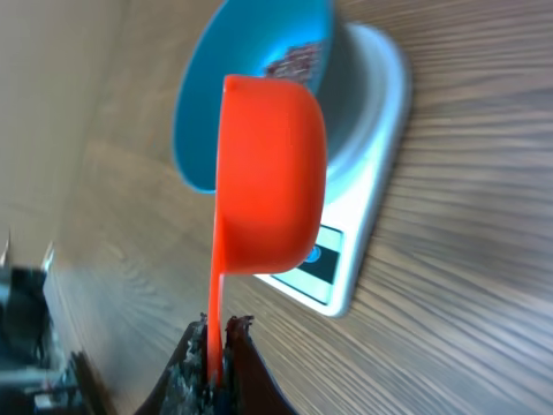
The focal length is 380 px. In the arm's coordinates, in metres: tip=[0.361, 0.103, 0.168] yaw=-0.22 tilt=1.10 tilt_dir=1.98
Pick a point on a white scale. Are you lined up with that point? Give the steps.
White scale: pixel (363, 96)
Going straight down, the gripper lands at: (474, 349)
Gap right in the picture ≈ -0.017 m
Gap up in the picture ≈ 0.152 m
Picture right, in the arm's axes = (cos(yaw), sin(yaw)) = (cos(-0.22), sin(-0.22)) = (0.976, -0.218)
Picture up, in the arm's axes = (-sin(yaw), cos(yaw)) = (0.218, 0.976)
Move = gap right × picture right + gap up × picture up = -0.017 × (0.976, -0.218) + 0.152 × (0.218, 0.976) = (0.017, 0.152) m
New position = tip + move = (0.361, 0.103) + (0.017, 0.152) = (0.378, 0.255) m
Distance to move = √(0.017² + 0.152²) = 0.153 m
Lined up (within 0.02 m)? 0.153 ≥ 0.02, so no
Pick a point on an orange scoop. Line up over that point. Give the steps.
Orange scoop: pixel (271, 161)
Going straight down, the gripper lands at: (474, 349)
Gap right in the picture ≈ 0.020 m (as if seen from straight overhead; perspective puts the point's pixel left of the landing spot)
Gap up in the picture ≈ 0.042 m
Picture right, in the arm's axes = (cos(yaw), sin(yaw)) = (cos(-0.22), sin(-0.22)) = (0.976, -0.218)
Picture up, in the arm's axes = (-sin(yaw), cos(yaw)) = (0.218, 0.976)
Move = gap right × picture right + gap up × picture up = 0.020 × (0.976, -0.218) + 0.042 × (0.218, 0.976) = (0.029, 0.037) m
New position = tip + move = (0.361, 0.103) + (0.029, 0.037) = (0.390, 0.140) m
Distance to move = √(0.029² + 0.037²) = 0.047 m
Already lined up (within 0.02 m)? 0.047 ≥ 0.02, so no
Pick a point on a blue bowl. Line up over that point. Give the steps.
Blue bowl: pixel (256, 28)
Going straight down, the gripper lands at: (474, 349)
Gap right in the picture ≈ -0.088 m
Gap up in the picture ≈ 0.250 m
Picture right, in the arm's axes = (cos(yaw), sin(yaw)) = (cos(-0.22), sin(-0.22)) = (0.976, -0.218)
Picture up, in the arm's axes = (-sin(yaw), cos(yaw)) = (0.218, 0.976)
Move = gap right × picture right + gap up × picture up = -0.088 × (0.976, -0.218) + 0.250 × (0.218, 0.976) = (-0.031, 0.263) m
New position = tip + move = (0.361, 0.103) + (-0.031, 0.263) = (0.330, 0.366) m
Distance to move = √((-0.031)² + 0.263²) = 0.265 m
Already lined up (within 0.02 m)? 0.265 ≥ 0.02, so no
